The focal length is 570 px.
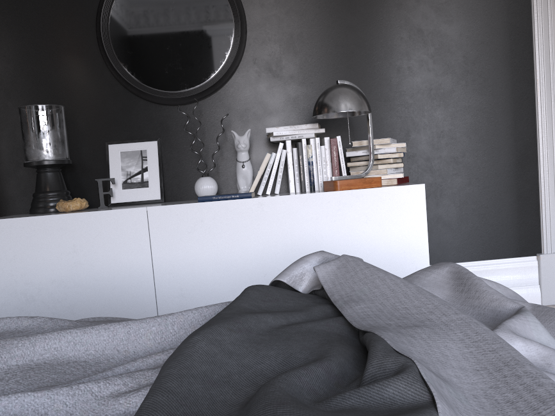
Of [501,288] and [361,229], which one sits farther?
[361,229]

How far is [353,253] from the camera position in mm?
3018

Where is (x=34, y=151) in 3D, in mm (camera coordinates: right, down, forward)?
(-1399, -325, 3299)

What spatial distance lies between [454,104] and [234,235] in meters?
1.71

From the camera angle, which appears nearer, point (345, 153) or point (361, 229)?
point (361, 229)

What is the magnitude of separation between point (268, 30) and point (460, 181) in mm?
1561

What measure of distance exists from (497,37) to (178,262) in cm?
245

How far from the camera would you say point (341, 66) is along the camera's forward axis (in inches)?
142

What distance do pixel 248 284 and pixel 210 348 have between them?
2.16 meters

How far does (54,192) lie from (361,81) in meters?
2.00

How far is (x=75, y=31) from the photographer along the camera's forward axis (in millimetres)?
3559

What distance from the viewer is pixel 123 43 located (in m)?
3.54

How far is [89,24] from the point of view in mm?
3558

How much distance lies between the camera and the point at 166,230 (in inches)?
117

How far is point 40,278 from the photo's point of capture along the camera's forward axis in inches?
117

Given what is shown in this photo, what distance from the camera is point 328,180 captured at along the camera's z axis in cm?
332

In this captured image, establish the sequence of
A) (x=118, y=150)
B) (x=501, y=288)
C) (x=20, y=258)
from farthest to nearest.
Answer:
(x=118, y=150) > (x=20, y=258) > (x=501, y=288)

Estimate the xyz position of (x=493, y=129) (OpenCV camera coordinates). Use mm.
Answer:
(1393, -506, 3660)

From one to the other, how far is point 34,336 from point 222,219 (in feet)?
6.49

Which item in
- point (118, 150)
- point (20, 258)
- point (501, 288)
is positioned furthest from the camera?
point (118, 150)

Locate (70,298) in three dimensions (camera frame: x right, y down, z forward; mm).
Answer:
(-1088, 477, 2992)

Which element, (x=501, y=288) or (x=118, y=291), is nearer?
(x=501, y=288)

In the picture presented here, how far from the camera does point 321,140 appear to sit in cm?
346
